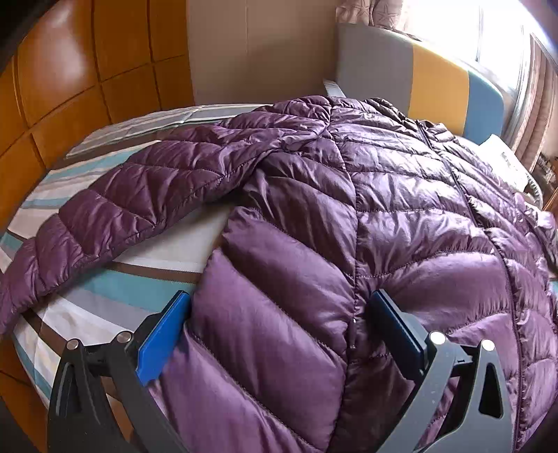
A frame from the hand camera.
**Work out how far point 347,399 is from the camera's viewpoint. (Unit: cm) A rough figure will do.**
around 7 cm

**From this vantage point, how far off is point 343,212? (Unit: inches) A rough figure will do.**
around 6 in

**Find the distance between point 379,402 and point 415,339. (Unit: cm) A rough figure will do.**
around 3 cm

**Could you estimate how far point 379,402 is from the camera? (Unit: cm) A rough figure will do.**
around 6 cm

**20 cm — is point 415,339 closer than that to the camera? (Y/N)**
Y

